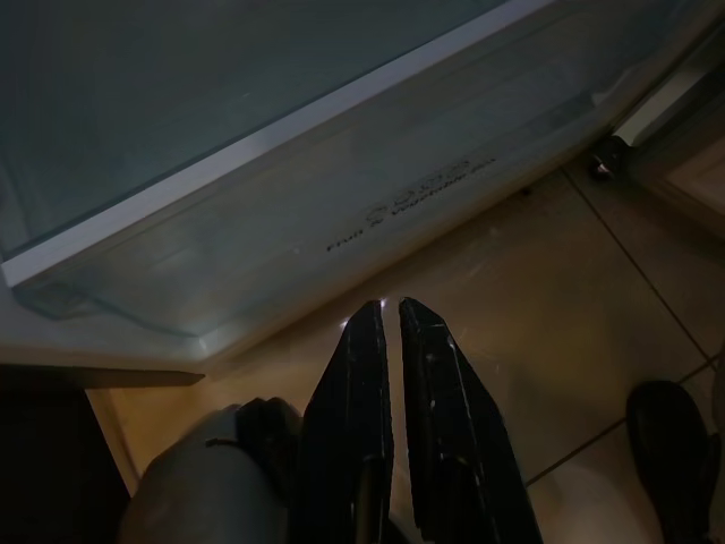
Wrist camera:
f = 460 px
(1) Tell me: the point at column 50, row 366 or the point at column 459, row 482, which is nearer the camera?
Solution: The point at column 459, row 482
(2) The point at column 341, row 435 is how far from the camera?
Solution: 6.8 cm
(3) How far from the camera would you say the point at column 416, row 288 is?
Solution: 50.6 cm
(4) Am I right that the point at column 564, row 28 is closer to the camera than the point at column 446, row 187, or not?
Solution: Yes
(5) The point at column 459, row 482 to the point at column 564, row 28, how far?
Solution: 24.5 cm
